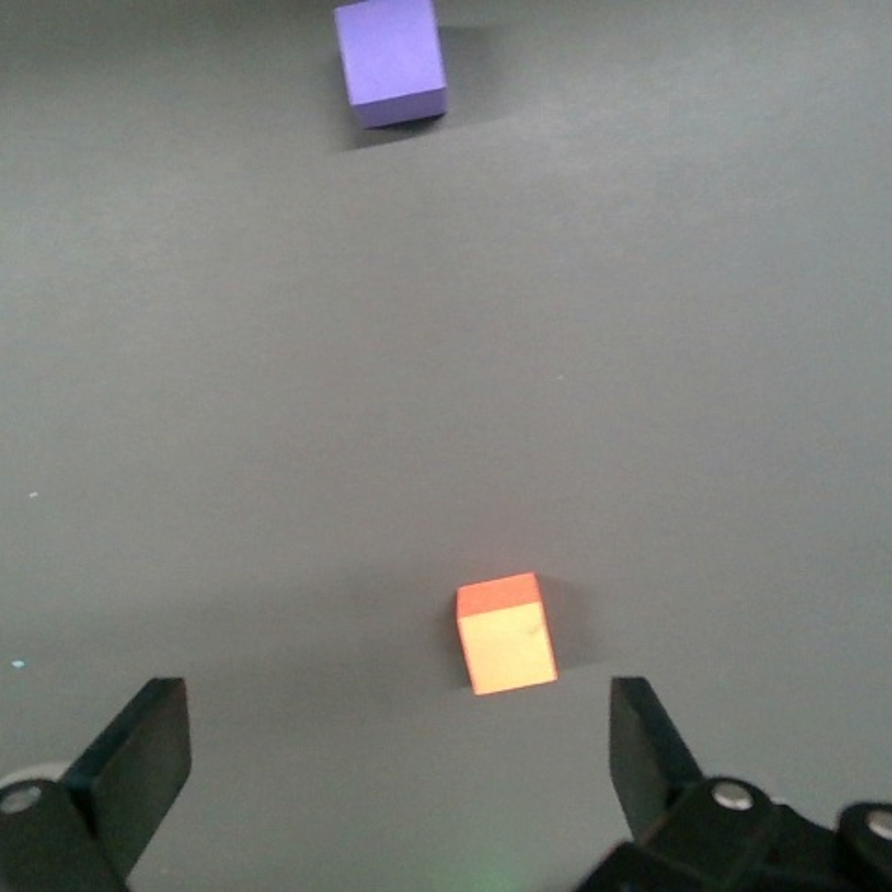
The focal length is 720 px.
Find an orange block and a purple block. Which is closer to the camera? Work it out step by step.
Orange block: pixel (504, 634), depth: about 52.1 cm
Purple block: pixel (389, 60), depth: about 45.7 cm
Comparison: 45.7 < 52.1
Answer: purple block
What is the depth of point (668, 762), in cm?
11.5
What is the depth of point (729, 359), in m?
0.537
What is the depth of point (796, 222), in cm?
51.8
